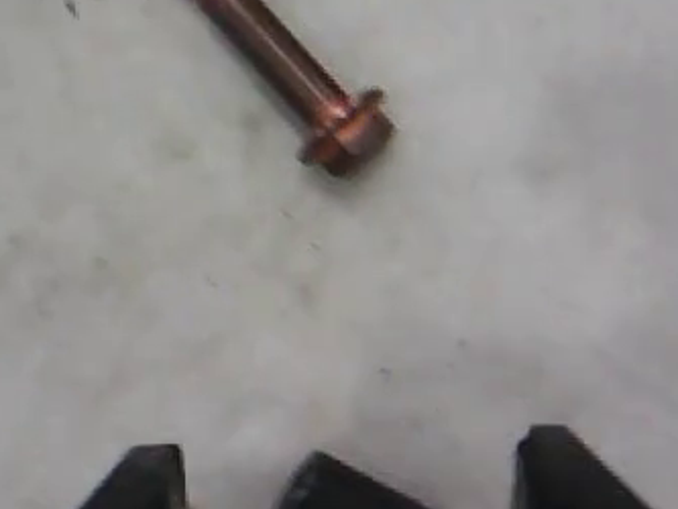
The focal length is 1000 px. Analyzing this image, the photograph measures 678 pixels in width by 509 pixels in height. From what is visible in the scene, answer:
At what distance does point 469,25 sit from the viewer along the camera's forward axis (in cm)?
20.1

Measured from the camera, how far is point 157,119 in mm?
192

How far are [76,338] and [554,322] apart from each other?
3.65 inches

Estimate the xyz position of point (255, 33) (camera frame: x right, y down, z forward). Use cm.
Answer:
(-1.5, -4.0, 18.0)

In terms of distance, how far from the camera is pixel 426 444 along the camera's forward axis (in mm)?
195

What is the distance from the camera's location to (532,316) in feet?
0.653

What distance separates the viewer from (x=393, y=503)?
0.593 ft

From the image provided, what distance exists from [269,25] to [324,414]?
74 millimetres

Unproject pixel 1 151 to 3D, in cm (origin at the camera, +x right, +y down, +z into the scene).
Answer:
(-6.3, -1.9, 18.8)

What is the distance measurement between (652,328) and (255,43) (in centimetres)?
9.7

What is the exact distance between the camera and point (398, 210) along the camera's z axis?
19.7 centimetres

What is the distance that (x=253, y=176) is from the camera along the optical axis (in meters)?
0.194

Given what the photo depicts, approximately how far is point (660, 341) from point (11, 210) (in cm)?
12.9

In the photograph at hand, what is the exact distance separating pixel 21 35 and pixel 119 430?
0.077 m

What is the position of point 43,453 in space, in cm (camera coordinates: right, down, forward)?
(-5.4, 3.6, 18.6)

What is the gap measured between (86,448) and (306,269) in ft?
0.172

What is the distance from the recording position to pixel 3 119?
0.188 m

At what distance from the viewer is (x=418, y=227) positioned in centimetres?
19.7
